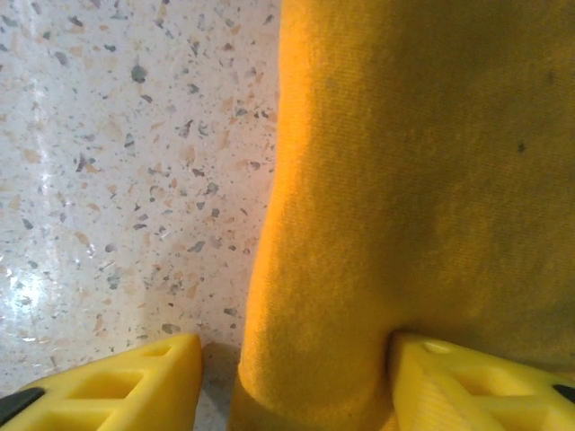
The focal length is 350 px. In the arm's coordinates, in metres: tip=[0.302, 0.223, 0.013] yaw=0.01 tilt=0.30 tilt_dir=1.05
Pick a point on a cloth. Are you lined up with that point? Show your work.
Cloth: pixel (422, 211)
Spot straight below the gripper: (294, 349)
Error right in the picture ≈ 0.026 m
Error up in the picture ≈ 0.039 m
Picture right, in the arm's axes = (cos(yaw), sin(yaw)) = (cos(0.01), sin(0.01)) = (1.000, 0.010)
Picture up, in the arm's axes = (-sin(yaw), cos(yaw)) = (-0.010, 1.000)
Move = error right × picture right + error up × picture up = 0.026 × (1.000, 0.010) + 0.039 × (-0.010, 1.000) = (0.026, 0.039) m
New position = tip + move = (0.302, 0.223) + (0.026, 0.039) = (0.328, 0.262) m
Length of the move = √(0.026² + 0.039²) = 0.047 m
Lined up (within 0.02 m)? 0.047 ≥ 0.02, so no
